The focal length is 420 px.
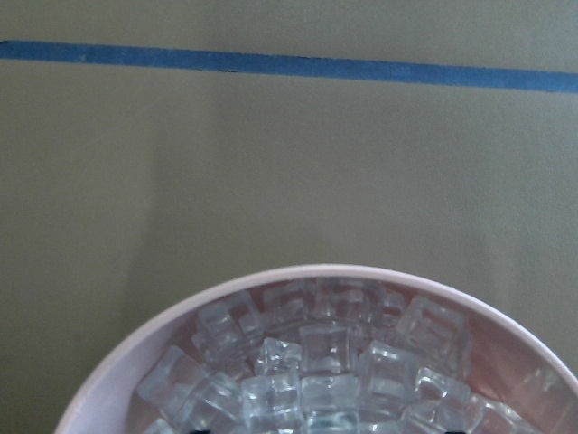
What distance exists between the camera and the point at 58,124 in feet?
0.737

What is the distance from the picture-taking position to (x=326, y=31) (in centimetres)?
21.9

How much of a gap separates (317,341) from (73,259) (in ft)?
0.474

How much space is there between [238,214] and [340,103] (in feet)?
0.265

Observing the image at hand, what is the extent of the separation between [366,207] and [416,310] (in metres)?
0.071

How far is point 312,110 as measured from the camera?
22.2cm

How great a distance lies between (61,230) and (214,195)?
8.7cm

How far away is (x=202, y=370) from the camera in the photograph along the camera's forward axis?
0.183m

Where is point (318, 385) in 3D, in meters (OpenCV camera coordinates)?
(0.012, 0.072, 0.176)

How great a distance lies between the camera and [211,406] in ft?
0.589

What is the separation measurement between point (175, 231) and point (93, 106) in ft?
0.261

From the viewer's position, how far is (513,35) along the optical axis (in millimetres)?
218

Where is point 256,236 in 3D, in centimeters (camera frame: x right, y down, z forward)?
(-1.9, 1.1, 22.8)

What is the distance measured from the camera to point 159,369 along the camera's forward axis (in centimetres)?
18.3

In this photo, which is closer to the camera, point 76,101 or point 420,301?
point 420,301

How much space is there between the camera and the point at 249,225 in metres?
0.228

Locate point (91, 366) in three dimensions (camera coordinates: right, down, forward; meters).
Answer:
(-0.112, 0.085, 0.236)

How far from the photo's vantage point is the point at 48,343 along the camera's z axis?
0.235 m

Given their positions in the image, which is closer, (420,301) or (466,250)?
(420,301)

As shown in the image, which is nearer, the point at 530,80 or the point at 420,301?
the point at 420,301

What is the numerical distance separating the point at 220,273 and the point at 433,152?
133 mm
